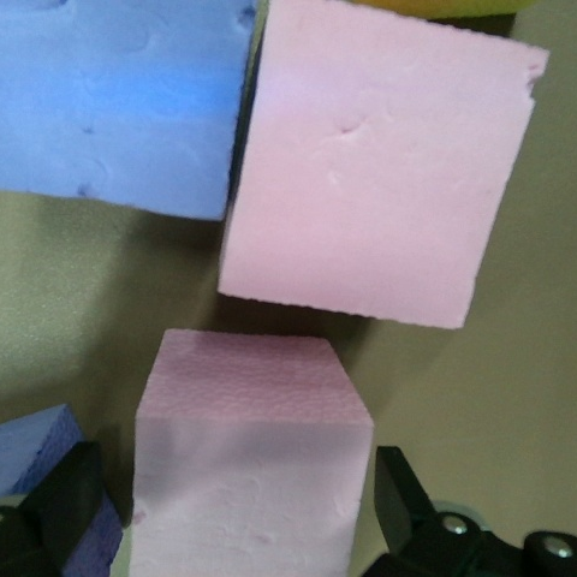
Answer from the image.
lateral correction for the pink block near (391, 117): Right
